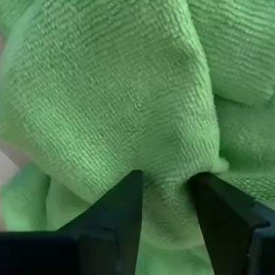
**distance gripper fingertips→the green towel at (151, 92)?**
1.6in, roughly.

